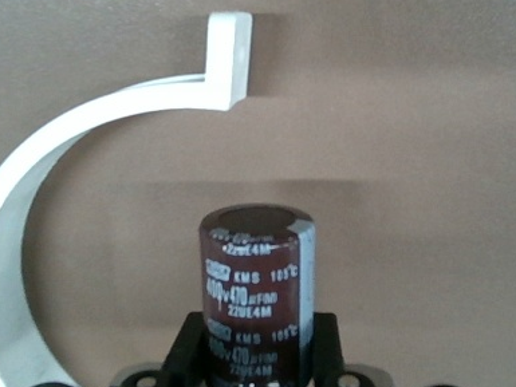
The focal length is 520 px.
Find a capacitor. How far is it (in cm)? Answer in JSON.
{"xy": [256, 245], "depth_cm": 12.1}
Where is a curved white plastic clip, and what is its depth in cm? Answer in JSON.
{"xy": [15, 360], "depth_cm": 18.2}
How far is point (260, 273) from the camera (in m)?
0.12
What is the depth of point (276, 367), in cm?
12.9
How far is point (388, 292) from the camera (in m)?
0.18
